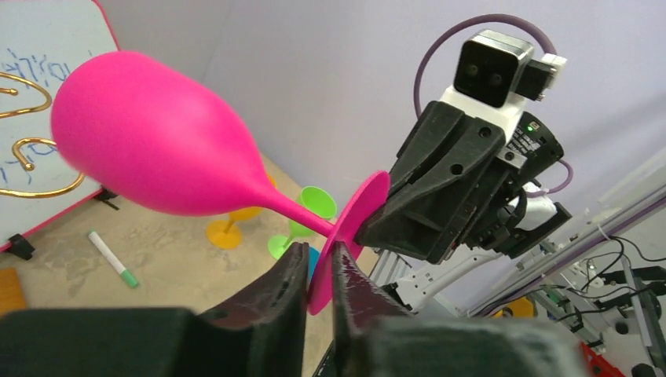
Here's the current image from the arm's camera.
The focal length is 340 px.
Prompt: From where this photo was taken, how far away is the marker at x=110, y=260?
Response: 540mm or so.

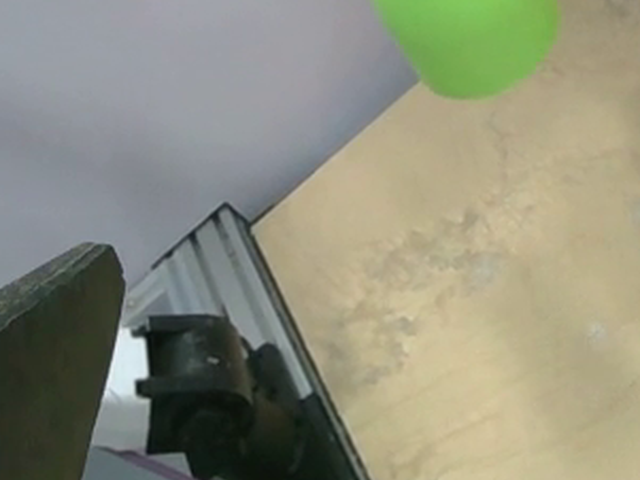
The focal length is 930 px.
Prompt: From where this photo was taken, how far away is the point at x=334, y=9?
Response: 828mm or so.

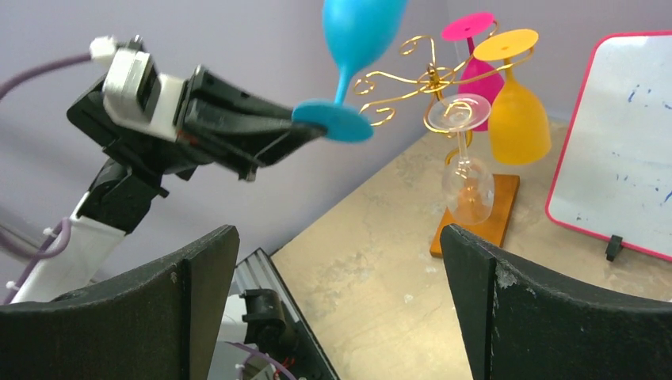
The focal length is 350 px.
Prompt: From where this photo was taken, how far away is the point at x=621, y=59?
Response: 494mm or so.

